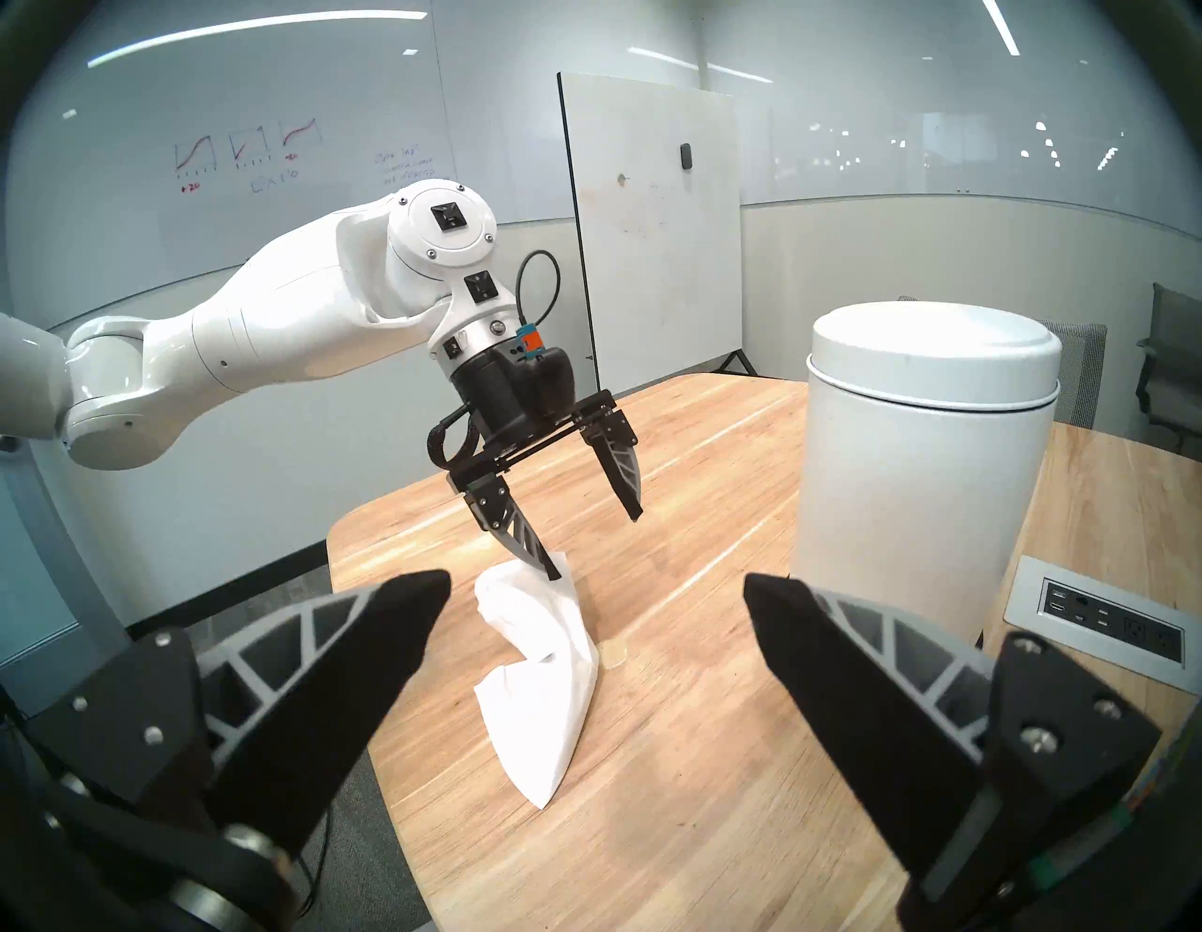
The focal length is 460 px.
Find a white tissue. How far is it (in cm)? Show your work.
Pixel: (536, 697)
Opposite edges: (477, 699), (598, 663)
Size in pixels = √((598 − 477)² + (699 − 663)²) = 126 px
True size ≈ 10.7 cm
Depth = focal length × true size / size in pixels = 460 × 10.7 / 126 = 39.1 cm
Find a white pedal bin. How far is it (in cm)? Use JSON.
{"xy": [932, 399], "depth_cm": 23.5}
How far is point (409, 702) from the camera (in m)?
0.372
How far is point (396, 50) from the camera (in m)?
1.491
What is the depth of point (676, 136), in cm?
214.9
